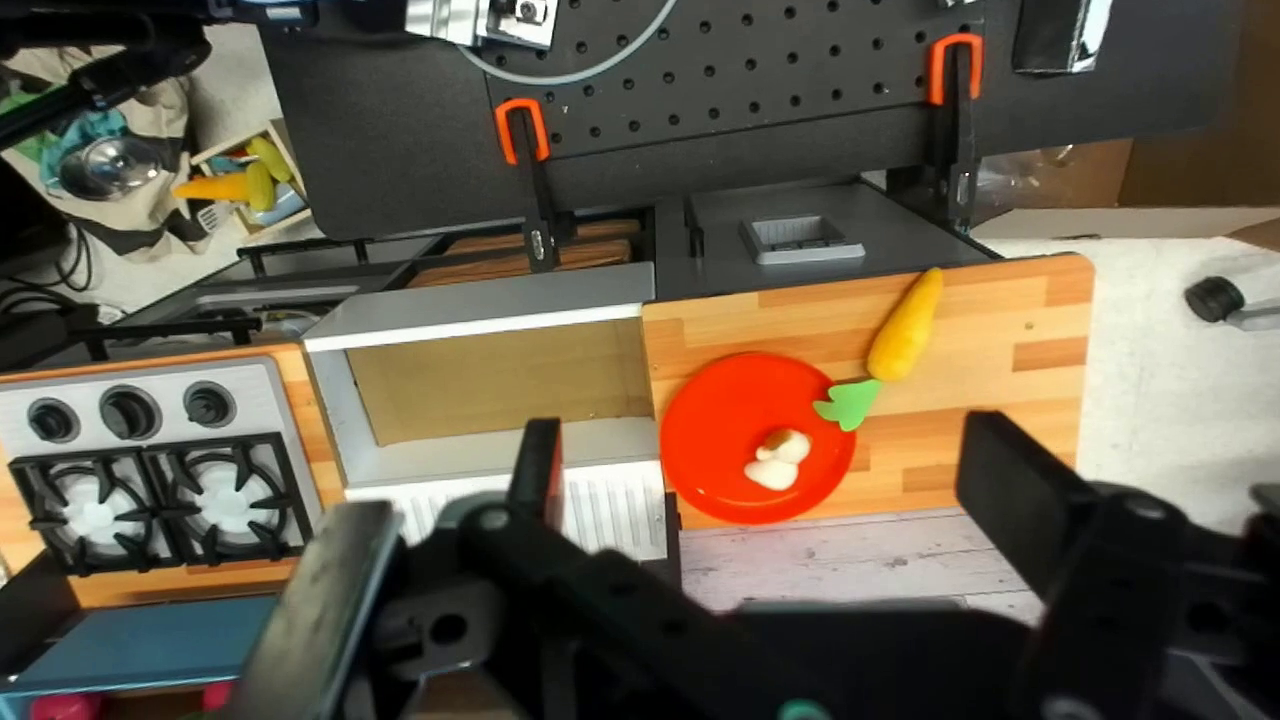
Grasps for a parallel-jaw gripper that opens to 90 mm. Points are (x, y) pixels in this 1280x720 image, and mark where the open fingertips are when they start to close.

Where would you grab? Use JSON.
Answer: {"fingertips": [[511, 187], [562, 180]]}

